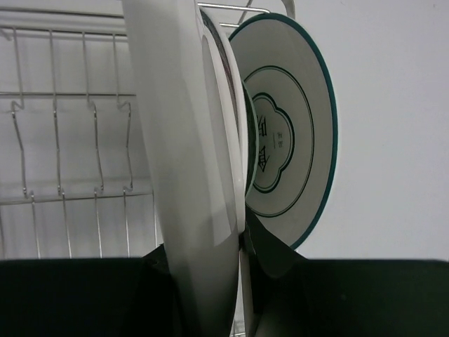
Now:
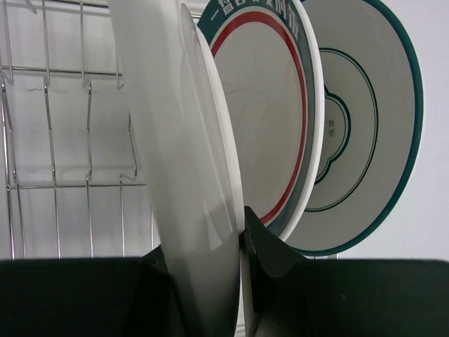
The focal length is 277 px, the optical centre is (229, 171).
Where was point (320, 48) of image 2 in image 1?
[268, 65]
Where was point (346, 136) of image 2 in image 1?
[291, 146]
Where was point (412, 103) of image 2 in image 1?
[331, 121]
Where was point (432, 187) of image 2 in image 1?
[403, 185]
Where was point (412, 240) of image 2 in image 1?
[385, 237]
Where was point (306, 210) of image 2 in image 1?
[263, 216]
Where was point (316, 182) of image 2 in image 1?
[269, 191]
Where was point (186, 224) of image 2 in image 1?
moved
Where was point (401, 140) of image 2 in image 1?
[326, 153]
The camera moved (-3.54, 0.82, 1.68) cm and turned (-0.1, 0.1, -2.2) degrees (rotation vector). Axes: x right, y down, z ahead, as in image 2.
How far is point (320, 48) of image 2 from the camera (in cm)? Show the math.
Match in image 1: (268, 65)
Lens distortion: small
Without the rotation = (268, 65) rotated by (0.1, -0.1, 2.2) degrees = (272, 66)
Parallax in x = 272 − 320 = -48 px
Pixels from centre = 272 − 229 = 43 px
Depth = (focal length × move right − pixels from centre × move ahead) ÷ parallax = (277 × (-3.54) − 43 × 1.68) ÷ (-48) = (-980.58 − 72.24) ÷ (-48) = -1052.82 ÷ (-48) = 21.9 cm
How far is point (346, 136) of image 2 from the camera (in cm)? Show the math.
Match in image 1: (291, 146)
Lens distortion: small
Without the rotation = (291, 146) rotated by (0.1, -0.1, 2.2) degrees = (291, 148)
Parallax in x = 291 − 346 = -55 px
Pixels from centre = 291 − 229 = 62 px
Depth = (focal length × move right − pixels from centre × move ahead) ÷ parallax = (277 × (-3.54) − 62 × 1.68) ÷ (-55) = (-980.58 − 104.16) ÷ (-55) = -1084.74 ÷ (-55) = 19.7 cm
